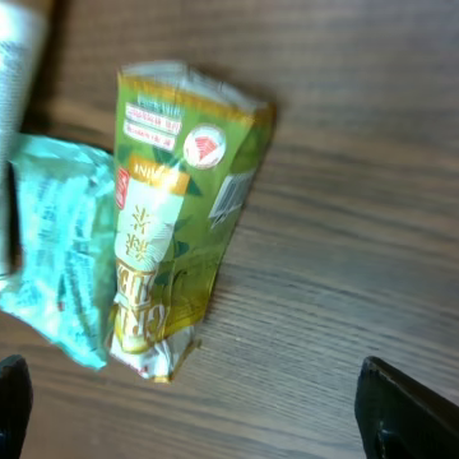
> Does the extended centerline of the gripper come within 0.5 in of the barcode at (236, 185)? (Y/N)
N
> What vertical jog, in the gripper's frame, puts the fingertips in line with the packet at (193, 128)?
up: 1.7 in
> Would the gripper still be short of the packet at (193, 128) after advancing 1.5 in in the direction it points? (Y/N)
Y
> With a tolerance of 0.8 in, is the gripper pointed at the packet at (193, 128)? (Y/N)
N
